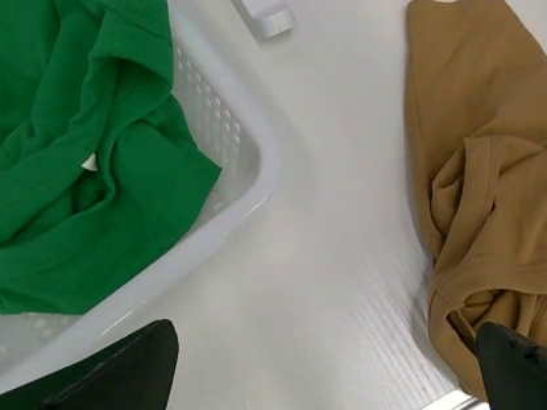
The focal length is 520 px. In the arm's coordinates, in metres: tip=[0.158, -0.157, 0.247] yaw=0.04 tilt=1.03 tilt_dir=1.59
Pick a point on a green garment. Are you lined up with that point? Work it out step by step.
Green garment: pixel (46, 146)
Spot straight below the gripper: (322, 348)
Offset right in the picture ≈ -0.189 m
Offset up in the picture ≈ 0.130 m
Picture right, in the arm's axes = (cos(yaw), sin(yaw)) = (cos(0.04), sin(0.04)) = (0.999, 0.040)
Picture up, in the arm's axes = (-sin(yaw), cos(yaw)) = (-0.040, 0.999)
Move = offset right × picture right + offset up × picture up = -0.189 × (0.999, 0.040) + 0.130 × (-0.040, 0.999) = (-0.194, 0.122) m
New position = tip + move = (0.158, -0.157) + (-0.194, 0.122) = (-0.036, -0.035) m
Length of the move = √((-0.194)² + 0.122²) = 0.229 m
Lined up (within 0.02 m)? 0.229 ≥ 0.02, so no
